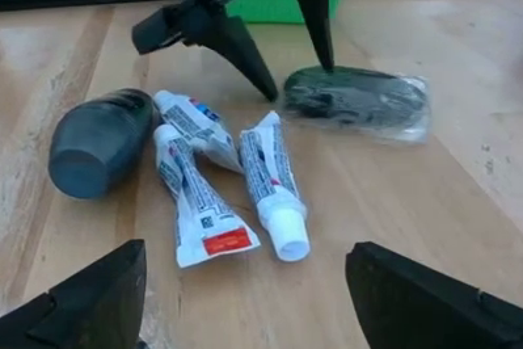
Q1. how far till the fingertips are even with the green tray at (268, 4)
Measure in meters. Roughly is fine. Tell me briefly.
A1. 0.35 meters from the fingertips.

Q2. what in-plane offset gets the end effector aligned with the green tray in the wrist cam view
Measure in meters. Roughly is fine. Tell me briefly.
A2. I'd say 0.05 meters right and 0.07 meters up.

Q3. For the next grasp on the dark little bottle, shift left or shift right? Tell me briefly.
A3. For the dark little bottle, it's left.

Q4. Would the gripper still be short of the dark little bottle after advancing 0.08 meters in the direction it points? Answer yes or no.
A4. yes

